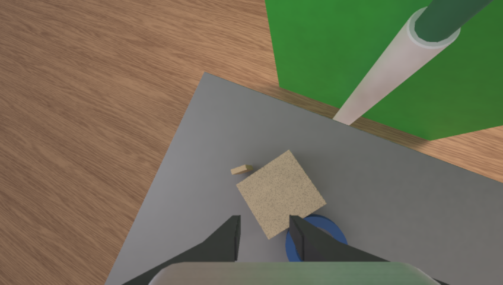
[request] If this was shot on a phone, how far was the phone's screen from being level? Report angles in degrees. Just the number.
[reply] 14
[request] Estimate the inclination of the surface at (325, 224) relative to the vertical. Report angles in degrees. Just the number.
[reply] 90
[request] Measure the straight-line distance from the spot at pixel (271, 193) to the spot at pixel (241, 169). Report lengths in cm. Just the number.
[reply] 7
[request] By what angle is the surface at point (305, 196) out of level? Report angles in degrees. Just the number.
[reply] 0
